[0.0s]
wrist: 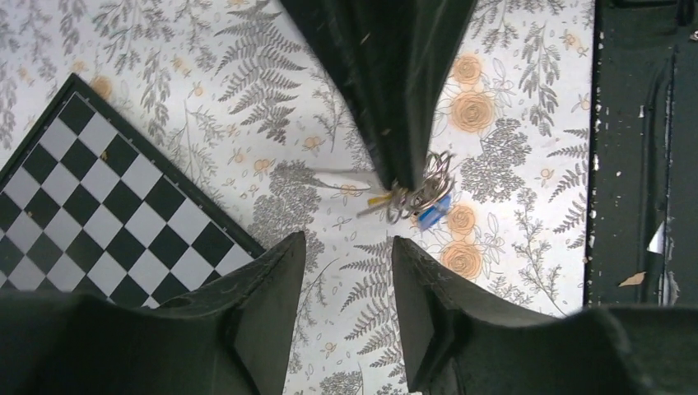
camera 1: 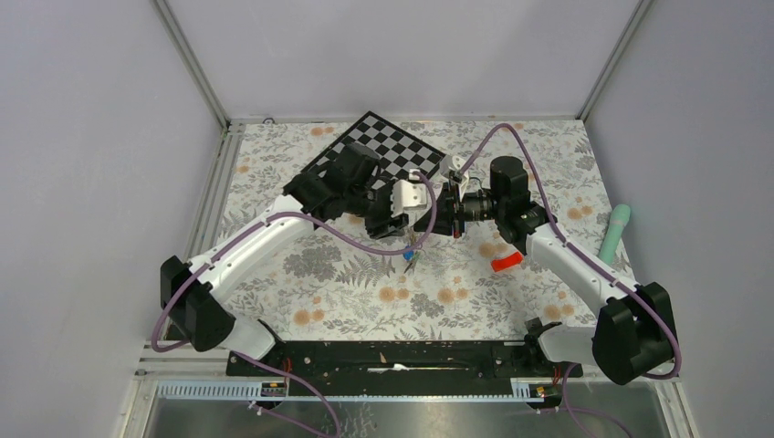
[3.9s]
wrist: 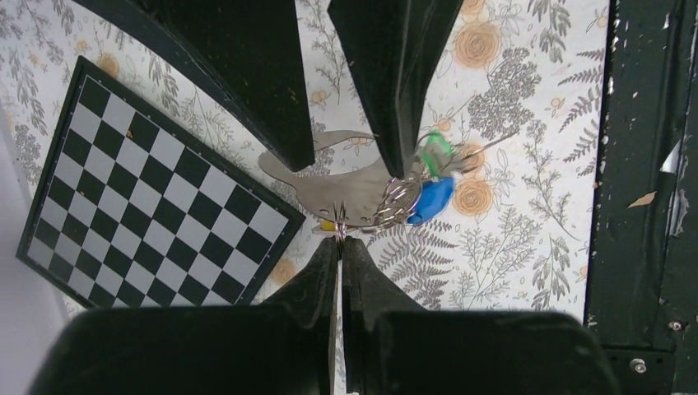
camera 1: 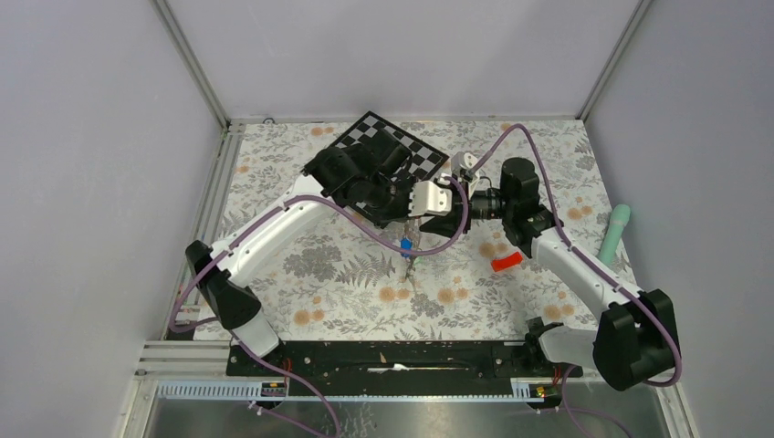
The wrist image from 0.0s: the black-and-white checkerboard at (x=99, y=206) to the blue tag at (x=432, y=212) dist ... 356 mm
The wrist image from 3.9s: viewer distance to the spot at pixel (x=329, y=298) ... 83 mm
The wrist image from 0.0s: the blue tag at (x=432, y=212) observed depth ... 350 mm
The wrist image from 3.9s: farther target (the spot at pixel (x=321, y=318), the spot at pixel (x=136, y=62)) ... the spot at pixel (x=136, y=62)
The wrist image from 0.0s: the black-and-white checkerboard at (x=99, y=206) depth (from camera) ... 381 mm
